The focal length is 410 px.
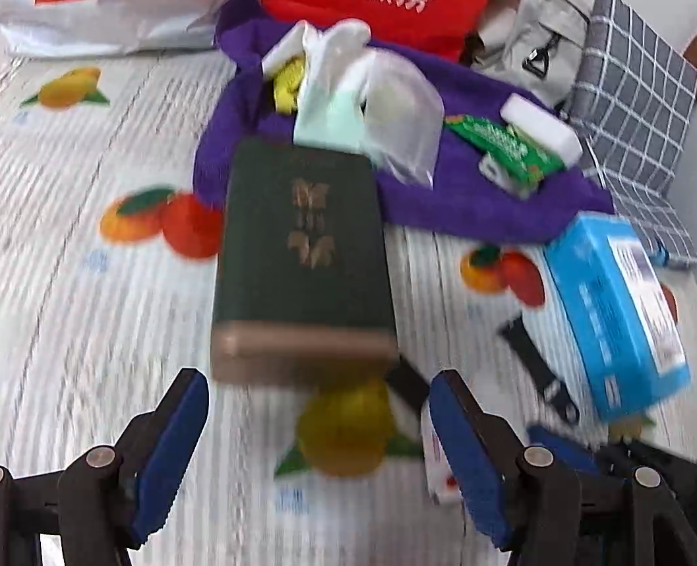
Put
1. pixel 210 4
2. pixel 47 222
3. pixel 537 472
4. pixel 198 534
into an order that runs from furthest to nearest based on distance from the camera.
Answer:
pixel 210 4 > pixel 47 222 > pixel 198 534 > pixel 537 472

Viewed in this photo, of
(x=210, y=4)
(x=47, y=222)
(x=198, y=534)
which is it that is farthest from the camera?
(x=210, y=4)

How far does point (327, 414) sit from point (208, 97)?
0.264 meters

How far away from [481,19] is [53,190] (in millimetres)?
468

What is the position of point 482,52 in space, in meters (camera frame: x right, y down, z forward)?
(0.167, -0.275, 0.413)

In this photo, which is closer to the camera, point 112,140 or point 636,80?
point 112,140

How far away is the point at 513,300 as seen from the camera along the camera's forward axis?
28.8cm

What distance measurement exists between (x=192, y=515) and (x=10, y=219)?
0.712 ft

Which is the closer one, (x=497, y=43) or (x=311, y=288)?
(x=311, y=288)

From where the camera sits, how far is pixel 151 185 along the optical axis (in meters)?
0.241

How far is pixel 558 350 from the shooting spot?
0.918ft

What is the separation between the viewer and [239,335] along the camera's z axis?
151 mm

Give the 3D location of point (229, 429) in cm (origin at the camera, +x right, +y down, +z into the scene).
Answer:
(-5.8, 7.4, 18.7)

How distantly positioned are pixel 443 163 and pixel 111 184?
10.35 inches

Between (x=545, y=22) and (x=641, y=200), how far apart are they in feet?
0.861

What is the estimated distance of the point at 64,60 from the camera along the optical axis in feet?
0.894

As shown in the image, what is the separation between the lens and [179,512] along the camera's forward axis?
6.22 inches

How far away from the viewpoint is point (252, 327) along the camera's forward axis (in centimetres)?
15.4

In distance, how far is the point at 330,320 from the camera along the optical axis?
164mm

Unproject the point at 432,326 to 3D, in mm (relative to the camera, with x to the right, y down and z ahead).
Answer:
(54, 28, 255)

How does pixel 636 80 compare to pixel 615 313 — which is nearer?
pixel 615 313

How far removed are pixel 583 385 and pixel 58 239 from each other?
0.384 metres

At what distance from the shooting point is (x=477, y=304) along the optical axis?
27.5cm
